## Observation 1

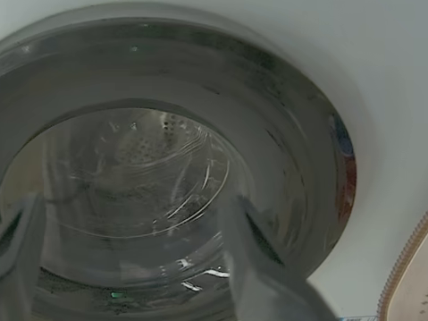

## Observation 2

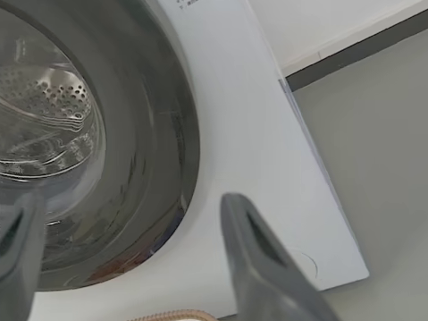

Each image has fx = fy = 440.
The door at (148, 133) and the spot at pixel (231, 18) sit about 5.1 inches from each other.
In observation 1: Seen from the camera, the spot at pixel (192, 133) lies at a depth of 20.7 inches.
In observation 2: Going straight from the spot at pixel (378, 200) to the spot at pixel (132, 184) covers 18.6 inches.
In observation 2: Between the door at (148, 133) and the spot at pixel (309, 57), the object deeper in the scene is the spot at pixel (309, 57).
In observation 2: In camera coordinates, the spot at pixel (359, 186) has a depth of 32.6 inches.
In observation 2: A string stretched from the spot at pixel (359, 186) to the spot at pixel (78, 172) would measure 20.1 inches.
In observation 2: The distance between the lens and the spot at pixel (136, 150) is 17.6 inches.
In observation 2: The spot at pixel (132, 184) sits 18.5 inches from the camera.
